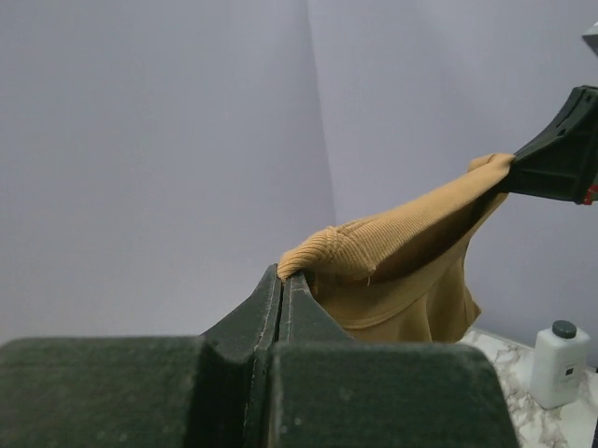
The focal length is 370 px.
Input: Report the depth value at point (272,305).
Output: About 10.1 cm.
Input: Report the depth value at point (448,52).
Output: About 77.4 cm.
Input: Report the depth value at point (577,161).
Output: About 33.8 cm.
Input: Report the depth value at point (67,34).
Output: About 58.2 cm.
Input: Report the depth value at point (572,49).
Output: About 64.2 cm.
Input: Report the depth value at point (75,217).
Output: About 62.8 cm.
